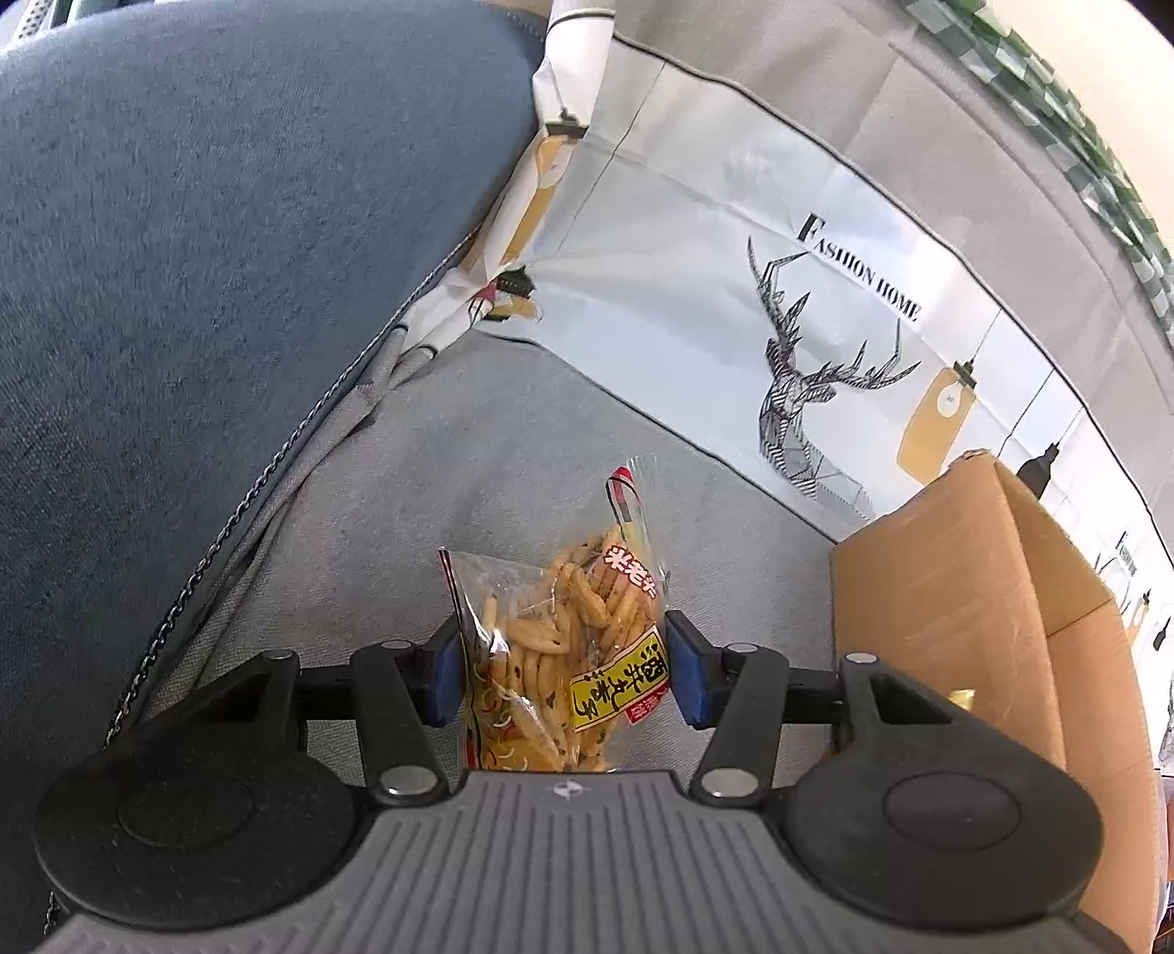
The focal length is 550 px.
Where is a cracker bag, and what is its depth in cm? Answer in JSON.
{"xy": [564, 650], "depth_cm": 13.8}
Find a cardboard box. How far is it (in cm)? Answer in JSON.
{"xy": [963, 588], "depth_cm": 22.1}
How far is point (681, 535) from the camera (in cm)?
29.2
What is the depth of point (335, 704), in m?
0.091
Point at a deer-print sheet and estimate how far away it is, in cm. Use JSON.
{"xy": [719, 273], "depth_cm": 38.5}
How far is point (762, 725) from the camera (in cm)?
7.4
